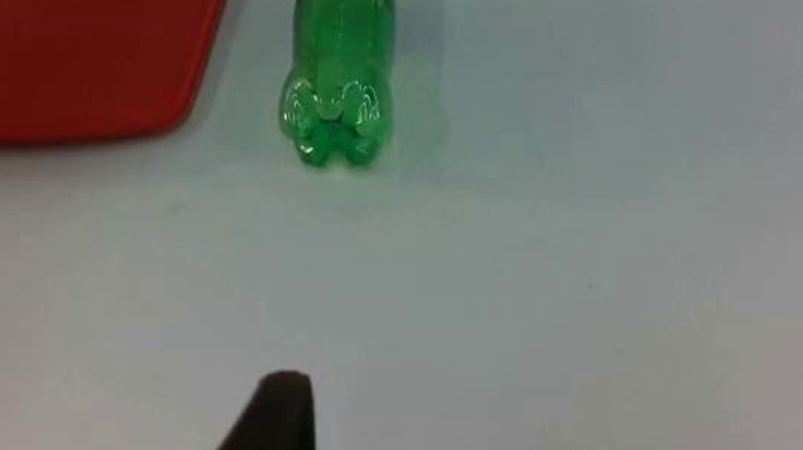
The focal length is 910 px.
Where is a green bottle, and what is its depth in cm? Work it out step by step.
Pixel: (336, 98)
Opposite edges: (294, 16), (392, 18)
Size in pixels = sqrt((392 - 294)**2 + (18 - 16)**2) = 98 px
Real size ~ 5.6 cm
Depth = focal length * real size / size in pixels = 910 * 5.6 / 98 = 52.0 cm
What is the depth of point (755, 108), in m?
0.520
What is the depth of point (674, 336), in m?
0.431
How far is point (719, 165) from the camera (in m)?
0.495
